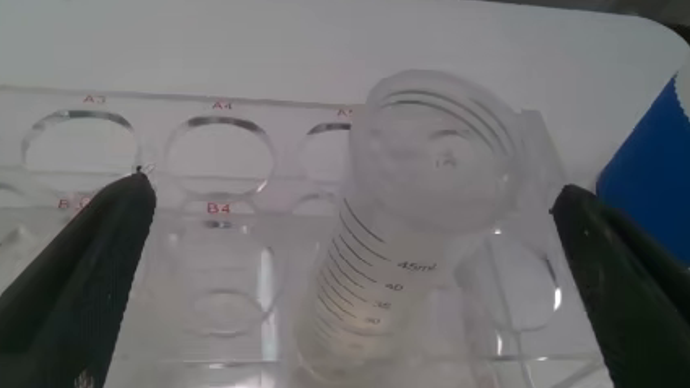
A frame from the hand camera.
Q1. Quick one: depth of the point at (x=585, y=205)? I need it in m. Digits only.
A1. 0.114

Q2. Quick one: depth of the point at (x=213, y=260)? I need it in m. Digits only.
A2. 0.172

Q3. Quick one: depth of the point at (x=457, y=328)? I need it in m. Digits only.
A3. 0.194

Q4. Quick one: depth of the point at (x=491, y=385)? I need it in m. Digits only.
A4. 0.187

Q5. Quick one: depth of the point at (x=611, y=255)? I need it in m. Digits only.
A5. 0.102

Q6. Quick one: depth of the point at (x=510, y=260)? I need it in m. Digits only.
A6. 0.171

